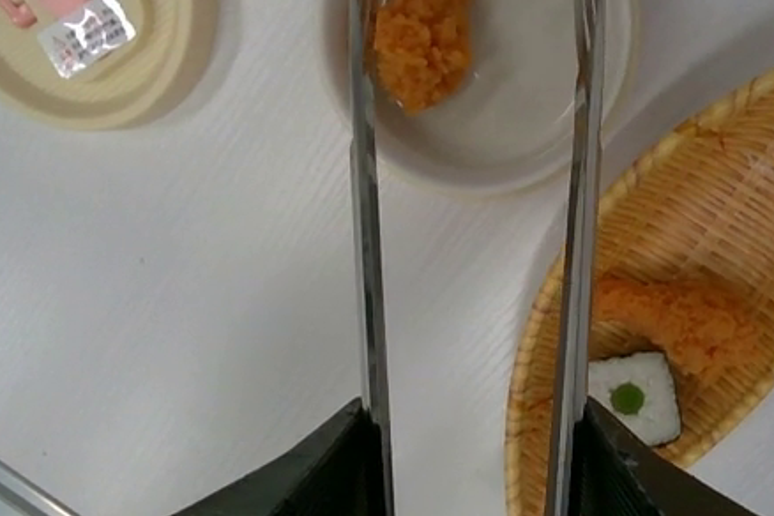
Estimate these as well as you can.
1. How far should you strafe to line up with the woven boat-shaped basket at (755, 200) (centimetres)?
11.5 cm to the right
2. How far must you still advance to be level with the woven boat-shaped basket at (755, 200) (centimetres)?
Roughly 14.0 cm
